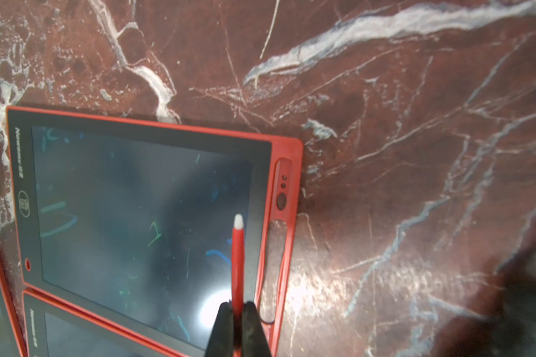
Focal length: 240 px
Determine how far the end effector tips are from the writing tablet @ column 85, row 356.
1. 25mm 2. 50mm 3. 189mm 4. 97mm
3
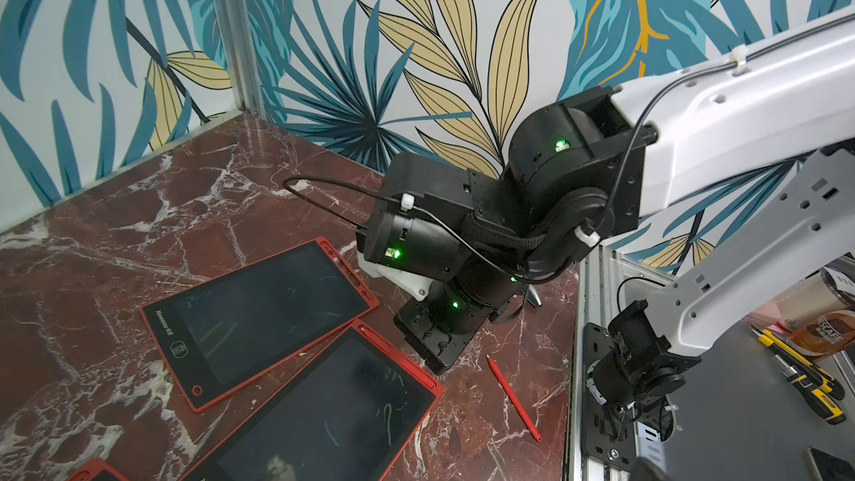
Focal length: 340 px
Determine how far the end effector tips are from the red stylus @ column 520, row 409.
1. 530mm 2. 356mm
2
